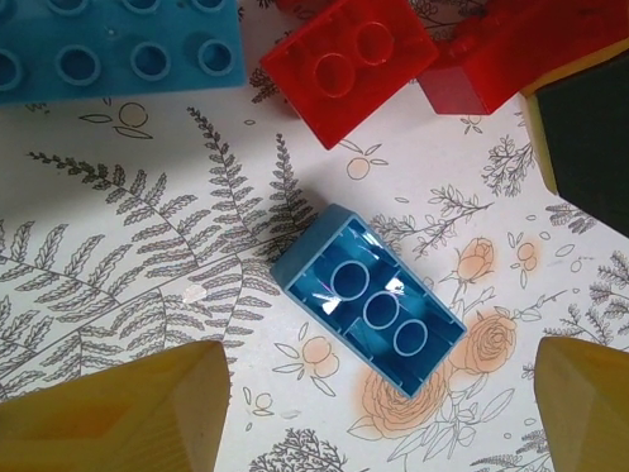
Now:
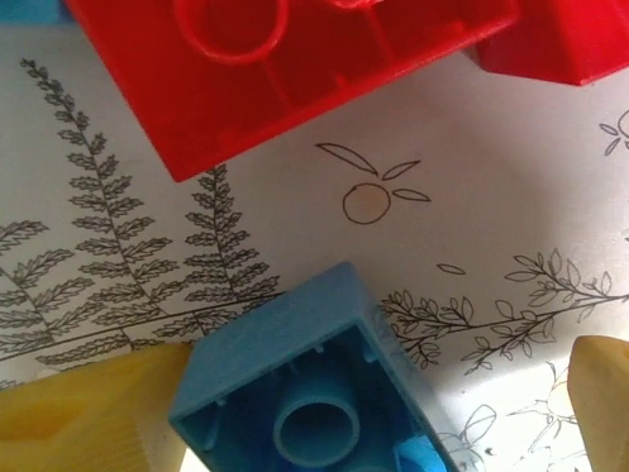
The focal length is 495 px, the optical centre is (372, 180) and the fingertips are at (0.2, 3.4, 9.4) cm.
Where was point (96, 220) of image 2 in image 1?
[223, 191]
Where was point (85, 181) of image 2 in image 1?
[217, 169]
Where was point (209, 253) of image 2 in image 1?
[282, 204]
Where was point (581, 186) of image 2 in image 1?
[456, 150]
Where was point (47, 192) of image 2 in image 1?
[197, 177]
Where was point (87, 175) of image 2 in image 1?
[219, 166]
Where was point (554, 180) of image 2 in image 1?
[444, 148]
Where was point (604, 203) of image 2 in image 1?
[468, 158]
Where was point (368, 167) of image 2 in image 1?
[358, 149]
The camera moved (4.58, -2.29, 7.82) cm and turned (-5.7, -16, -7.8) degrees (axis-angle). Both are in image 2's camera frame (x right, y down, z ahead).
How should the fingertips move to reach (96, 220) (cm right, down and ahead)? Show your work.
Match in image 1: (223, 191)
Lens distortion: small
Without the rotation = (223, 191) rotated by (5.7, 16, 7.8) degrees = (368, 132)
Disparity in x = 368 − 96 = 272 px
Pixels from centre = 368 − 372 = -4 px
Depth = (focal length × move right − pixels from centre × move ahead) ÷ disparity = (495 × 4.58 − (-4) × 7.82) ÷ 272 = (2267.1 − (-31.28)) ÷ 272 = 2298.38 ÷ 272 = 8.4 cm
Right of the camera = (x − centre x) × depth ÷ focal length = (96 − 372) × 8.4 ÷ 495 = -4.7 cm
Down from the camera = (y − centre y) × depth ÷ focal length = (220 − 180) × 8.4 ÷ 495 = 0.7 cm
Offset = (right, down, depth) − fingertips = (-4.7, 0.7, 8.4) − (0.2, 3.4, 9.4) = (-4.9, -2.7, -1.0) cm
Between the fingers? no
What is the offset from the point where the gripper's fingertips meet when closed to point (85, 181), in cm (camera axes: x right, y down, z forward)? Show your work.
Match in image 1: (217, 169)
Lens distortion: small
Without the rotation = (217, 169) rotated by (5.7, 16, 7.8) degrees = (365, 110)
Disparity in x = 365 − 85 = 280 px
Pixels from centre = 365 − 372 = -7 px
Depth = (focal length × move right − pixels from centre × move ahead) ÷ disparity = (495 × 4.58 − (-7) × 7.82) ÷ 280 = (2267.1 − (-54.74)) ÷ 280 = 2321.84 ÷ 280 = 8.3 cm
Right of the camera = (x − centre x) × depth ÷ focal length = (85 − 372) × 8.3 ÷ 495 = -4.8 cm
Down from the camera = (y − centre y) × depth ÷ focal length = (181 − 180) × 8.3 ÷ 495 = 0.0 cm
Offset = (right, down, depth) − fingertips = (-4.8, 0.0, 8.3) − (0.2, 3.4, 9.4) = (-5.0, -3.4, -1.1) cm
Between the fingers? no
